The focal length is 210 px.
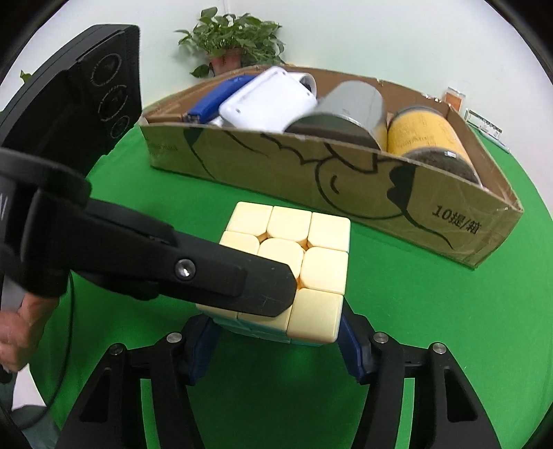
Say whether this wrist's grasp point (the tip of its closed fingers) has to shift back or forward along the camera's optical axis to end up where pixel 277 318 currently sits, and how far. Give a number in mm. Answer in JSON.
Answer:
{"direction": "back", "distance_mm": 54}

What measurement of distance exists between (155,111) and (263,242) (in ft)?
0.935

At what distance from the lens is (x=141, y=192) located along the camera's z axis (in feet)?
0.720

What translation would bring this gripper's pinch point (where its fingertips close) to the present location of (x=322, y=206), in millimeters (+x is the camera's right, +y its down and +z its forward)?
(35, -62, 35)

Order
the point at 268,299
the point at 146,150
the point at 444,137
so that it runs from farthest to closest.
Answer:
the point at 146,150 → the point at 444,137 → the point at 268,299

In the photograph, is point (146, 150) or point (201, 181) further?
point (146, 150)

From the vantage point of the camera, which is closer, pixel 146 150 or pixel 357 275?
pixel 357 275

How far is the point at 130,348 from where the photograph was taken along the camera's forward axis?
11.1cm

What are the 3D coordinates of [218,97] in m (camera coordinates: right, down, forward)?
(-0.065, -0.156, 0.190)

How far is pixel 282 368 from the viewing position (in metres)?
0.109

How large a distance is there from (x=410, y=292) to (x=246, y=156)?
0.163 metres

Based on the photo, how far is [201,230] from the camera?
173 millimetres

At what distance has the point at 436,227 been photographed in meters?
0.121

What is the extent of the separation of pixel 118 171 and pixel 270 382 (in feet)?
1.240

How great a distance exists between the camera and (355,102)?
0.136m

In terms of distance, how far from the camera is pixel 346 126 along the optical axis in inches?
4.49

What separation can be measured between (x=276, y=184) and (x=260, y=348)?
0.404 ft

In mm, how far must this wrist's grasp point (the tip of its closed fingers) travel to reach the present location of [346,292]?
46

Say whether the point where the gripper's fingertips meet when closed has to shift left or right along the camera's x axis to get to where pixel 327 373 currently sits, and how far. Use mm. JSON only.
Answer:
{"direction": "right", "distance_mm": 29}

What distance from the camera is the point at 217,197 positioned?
0.645ft

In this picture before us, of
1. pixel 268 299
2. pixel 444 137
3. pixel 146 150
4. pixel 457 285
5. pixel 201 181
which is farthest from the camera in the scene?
pixel 146 150

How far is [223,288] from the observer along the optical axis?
0.057 meters

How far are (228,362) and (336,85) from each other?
18.83 inches

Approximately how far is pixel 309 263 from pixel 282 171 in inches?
3.70

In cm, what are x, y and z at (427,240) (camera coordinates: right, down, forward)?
(11.5, 0.2, 13.4)

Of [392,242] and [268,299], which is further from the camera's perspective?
[392,242]

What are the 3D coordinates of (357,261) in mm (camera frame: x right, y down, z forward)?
(59, 17, 148)
